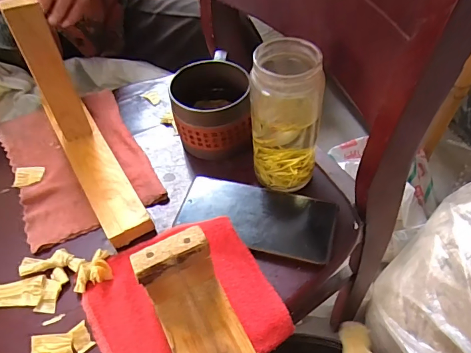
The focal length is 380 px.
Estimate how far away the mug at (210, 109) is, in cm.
46.4
